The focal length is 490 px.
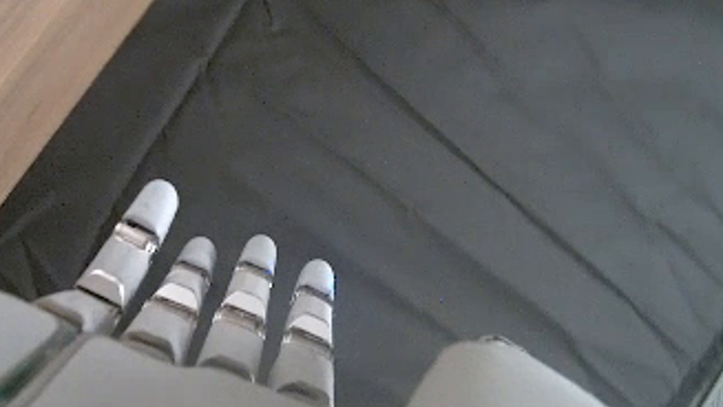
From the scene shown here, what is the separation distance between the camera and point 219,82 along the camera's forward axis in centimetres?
53.0

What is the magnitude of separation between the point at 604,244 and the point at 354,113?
14.51 inches

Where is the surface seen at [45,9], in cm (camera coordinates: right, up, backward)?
(-21.4, 12.2, -30.9)

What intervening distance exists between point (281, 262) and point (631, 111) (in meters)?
0.48

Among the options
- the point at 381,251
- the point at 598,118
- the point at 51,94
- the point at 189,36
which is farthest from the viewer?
the point at 598,118

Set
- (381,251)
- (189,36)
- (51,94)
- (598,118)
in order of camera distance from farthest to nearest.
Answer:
(598,118), (381,251), (189,36), (51,94)

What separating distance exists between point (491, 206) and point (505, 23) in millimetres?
199

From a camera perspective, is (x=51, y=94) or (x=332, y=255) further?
(x=332, y=255)

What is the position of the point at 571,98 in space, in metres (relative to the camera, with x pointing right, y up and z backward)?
(0.247, 0.115, -0.681)

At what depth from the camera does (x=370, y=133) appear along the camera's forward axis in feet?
1.94

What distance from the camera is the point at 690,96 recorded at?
2.406 feet

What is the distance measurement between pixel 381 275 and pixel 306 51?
0.835 feet

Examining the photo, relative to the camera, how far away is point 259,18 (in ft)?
1.79

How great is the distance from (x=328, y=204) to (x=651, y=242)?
441mm

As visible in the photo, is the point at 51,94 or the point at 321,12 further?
the point at 321,12

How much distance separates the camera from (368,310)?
0.60 m

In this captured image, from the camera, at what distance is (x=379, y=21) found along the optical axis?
59.2 cm

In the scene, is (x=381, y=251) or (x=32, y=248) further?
(x=381, y=251)

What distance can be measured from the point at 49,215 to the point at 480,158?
0.50 meters

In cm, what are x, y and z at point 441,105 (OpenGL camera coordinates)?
(8.6, 10.5, -62.2)

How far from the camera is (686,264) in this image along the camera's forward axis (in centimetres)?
75.5

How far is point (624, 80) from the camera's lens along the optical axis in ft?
2.30

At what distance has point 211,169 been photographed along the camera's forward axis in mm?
527
